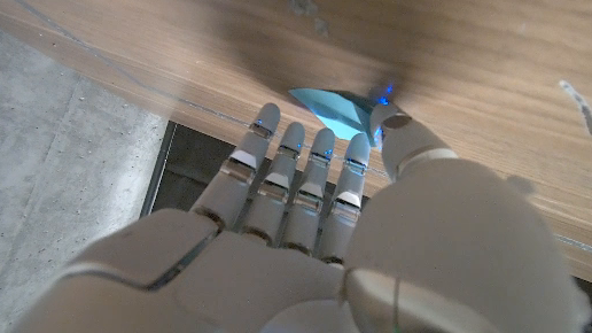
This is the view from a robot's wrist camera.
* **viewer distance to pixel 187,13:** 161 mm
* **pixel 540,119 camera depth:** 119 mm
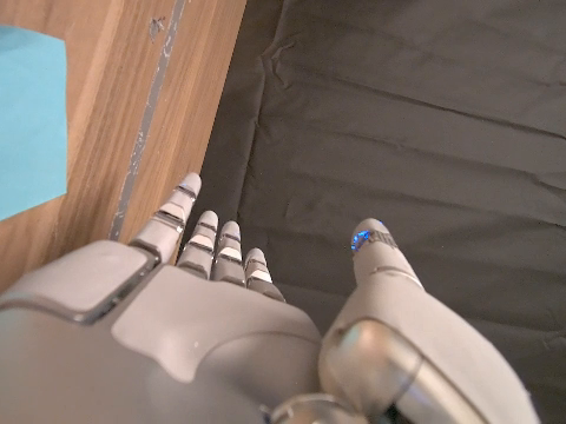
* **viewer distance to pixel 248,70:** 467 mm
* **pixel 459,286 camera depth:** 545 mm
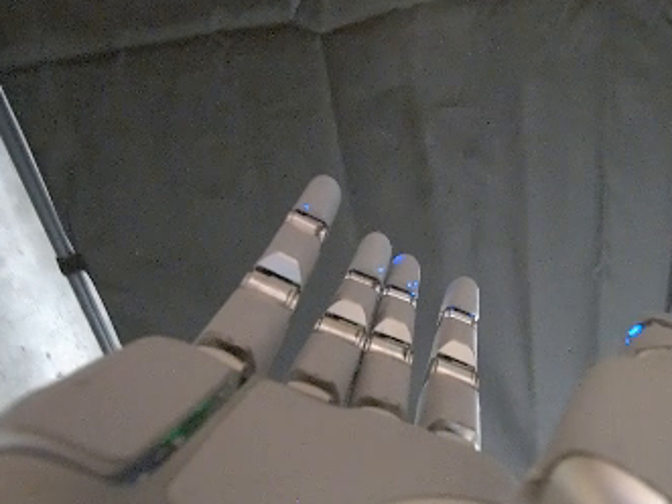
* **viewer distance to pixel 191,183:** 506 mm
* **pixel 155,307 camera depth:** 561 mm
